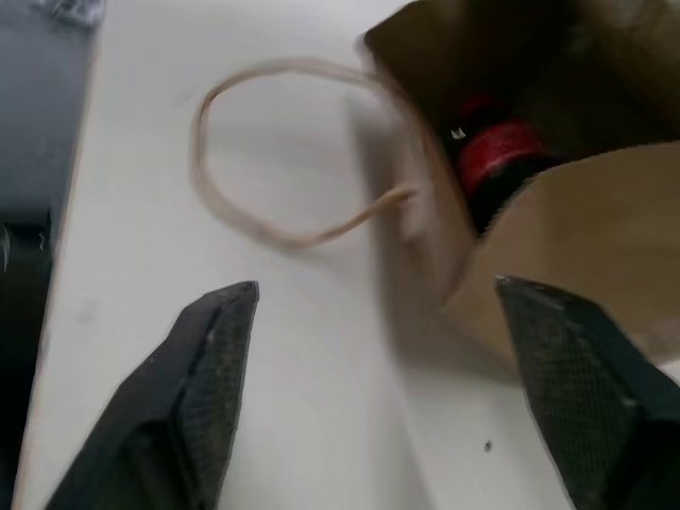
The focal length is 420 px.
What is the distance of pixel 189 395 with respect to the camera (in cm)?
6.1

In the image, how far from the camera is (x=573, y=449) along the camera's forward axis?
0.069 metres

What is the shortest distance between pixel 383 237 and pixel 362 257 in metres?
0.018

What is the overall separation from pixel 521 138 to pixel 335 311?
0.142 metres

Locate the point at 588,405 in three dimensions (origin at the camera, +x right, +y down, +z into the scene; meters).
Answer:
(0.040, 0.024, 0.066)

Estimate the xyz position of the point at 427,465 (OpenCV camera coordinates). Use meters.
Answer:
(0.032, 0.074, 0.147)

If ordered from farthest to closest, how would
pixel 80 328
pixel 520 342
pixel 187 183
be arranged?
1. pixel 187 183
2. pixel 80 328
3. pixel 520 342

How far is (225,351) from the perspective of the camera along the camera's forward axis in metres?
0.075

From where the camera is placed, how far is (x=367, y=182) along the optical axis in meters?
0.231

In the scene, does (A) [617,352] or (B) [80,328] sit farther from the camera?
(B) [80,328]

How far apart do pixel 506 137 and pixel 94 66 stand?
222 millimetres

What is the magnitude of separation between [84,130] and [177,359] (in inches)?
6.59

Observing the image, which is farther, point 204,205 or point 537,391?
point 204,205

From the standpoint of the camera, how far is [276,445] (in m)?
0.130

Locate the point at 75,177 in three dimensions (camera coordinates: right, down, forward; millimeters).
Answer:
(-107, -32, 172)

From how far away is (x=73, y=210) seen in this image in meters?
0.163

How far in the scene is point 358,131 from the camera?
25.5 centimetres

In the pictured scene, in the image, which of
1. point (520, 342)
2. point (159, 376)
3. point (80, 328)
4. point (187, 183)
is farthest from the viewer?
point (187, 183)

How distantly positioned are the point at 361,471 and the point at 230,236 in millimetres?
104

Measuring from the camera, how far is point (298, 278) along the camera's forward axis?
178 millimetres

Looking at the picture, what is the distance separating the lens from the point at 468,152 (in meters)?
0.243

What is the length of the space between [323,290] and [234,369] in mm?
102

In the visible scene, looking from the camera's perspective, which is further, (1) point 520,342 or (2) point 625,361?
(1) point 520,342
